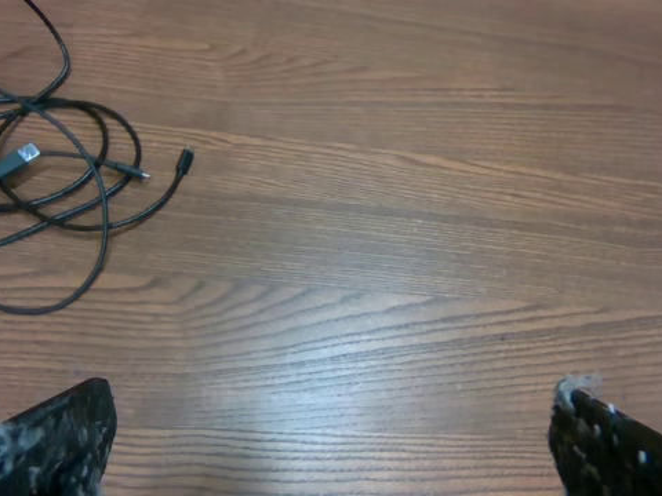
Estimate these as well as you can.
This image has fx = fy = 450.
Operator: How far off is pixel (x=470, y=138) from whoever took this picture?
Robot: That's 508 mm.
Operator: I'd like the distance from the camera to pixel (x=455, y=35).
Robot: Pixel (x=455, y=35) sits about 578 mm away.
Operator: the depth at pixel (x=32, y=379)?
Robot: It's 340 mm away.
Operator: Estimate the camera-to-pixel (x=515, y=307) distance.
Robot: The camera is 430 mm from pixel (x=515, y=307).
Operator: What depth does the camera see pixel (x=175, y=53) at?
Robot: About 492 mm.
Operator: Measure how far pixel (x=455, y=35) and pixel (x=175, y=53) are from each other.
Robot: Estimated: 349 mm.
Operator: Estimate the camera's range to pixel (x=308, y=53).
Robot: Looks like 523 mm.
